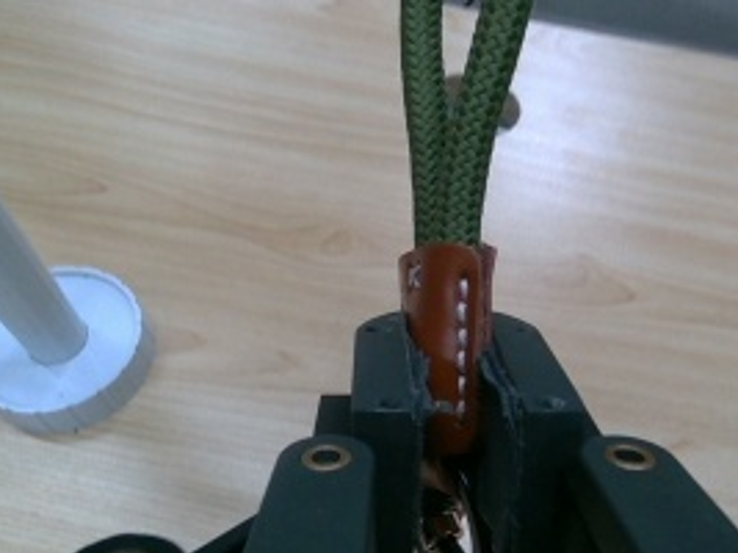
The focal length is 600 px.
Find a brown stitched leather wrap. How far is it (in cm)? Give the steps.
Position in the image: (446, 269)
Endpoints: (446, 244), (446, 454)
Size in the image = 454 - 244 = 210 px
Actual size ≈ 3.1 cm
Distance = focal length × actual size / size in the image = 600 × 3.1 / 210 = 8.9 cm
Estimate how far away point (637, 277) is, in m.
0.253
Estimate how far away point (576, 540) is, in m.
0.074
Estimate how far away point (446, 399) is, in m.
0.089
